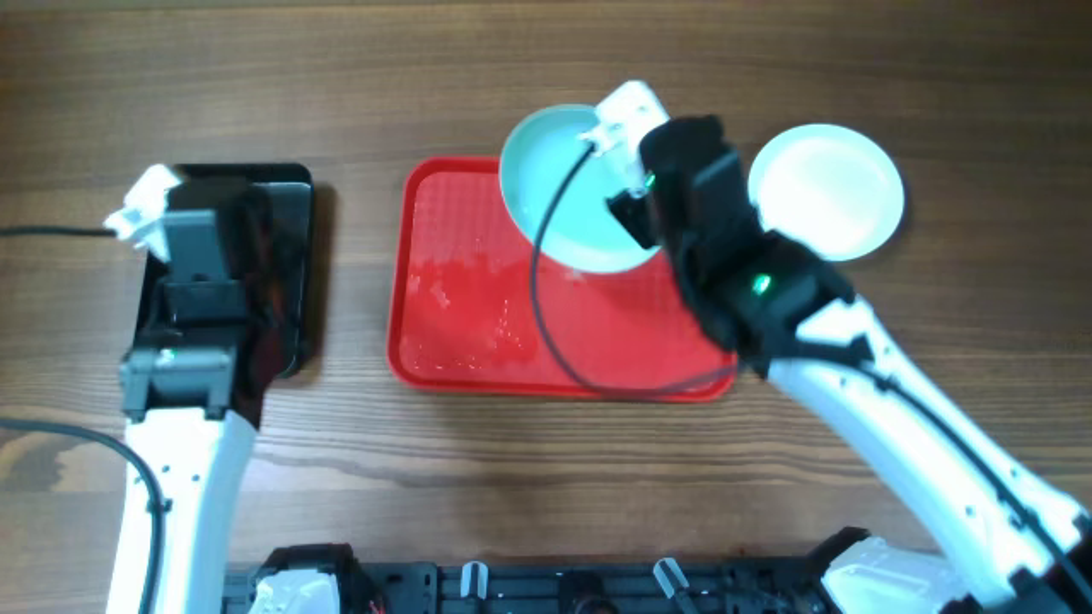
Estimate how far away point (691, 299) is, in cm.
53.8
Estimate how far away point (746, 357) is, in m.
0.532
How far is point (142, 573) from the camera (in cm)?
42.4
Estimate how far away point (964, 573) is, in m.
0.433
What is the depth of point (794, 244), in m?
0.514
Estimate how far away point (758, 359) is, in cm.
51.5
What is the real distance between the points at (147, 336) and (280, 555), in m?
0.291
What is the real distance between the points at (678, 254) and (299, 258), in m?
0.314
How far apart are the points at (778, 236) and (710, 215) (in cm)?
6.7
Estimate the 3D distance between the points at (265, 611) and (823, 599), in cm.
47.5
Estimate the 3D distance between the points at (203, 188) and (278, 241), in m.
0.115
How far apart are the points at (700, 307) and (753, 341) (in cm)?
4.1
